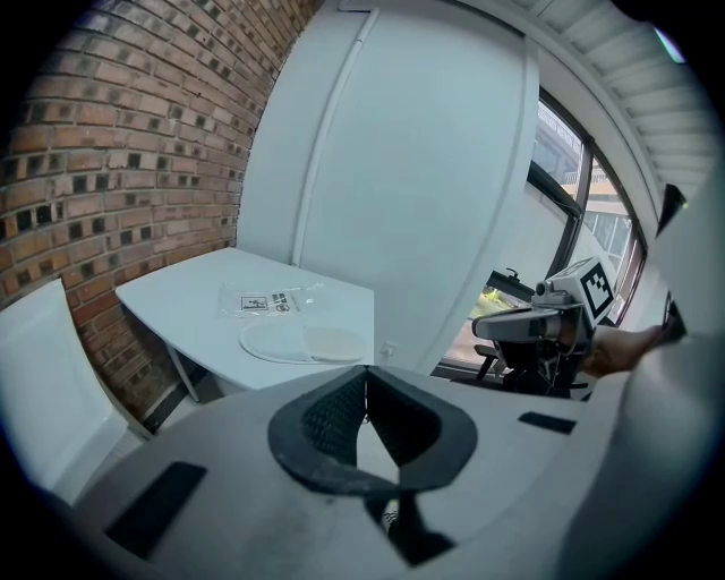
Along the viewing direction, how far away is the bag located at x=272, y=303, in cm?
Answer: Somewhere near 49.8 centimetres.
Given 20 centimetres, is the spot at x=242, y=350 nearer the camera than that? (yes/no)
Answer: No.
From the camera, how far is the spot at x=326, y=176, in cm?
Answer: Roughly 71.9 centimetres from the viewpoint.
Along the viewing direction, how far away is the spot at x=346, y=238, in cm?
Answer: Roughly 81.8 centimetres from the viewpoint.
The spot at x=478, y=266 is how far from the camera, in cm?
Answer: Depth: 76.8 centimetres.
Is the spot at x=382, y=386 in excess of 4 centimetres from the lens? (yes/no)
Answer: Yes.
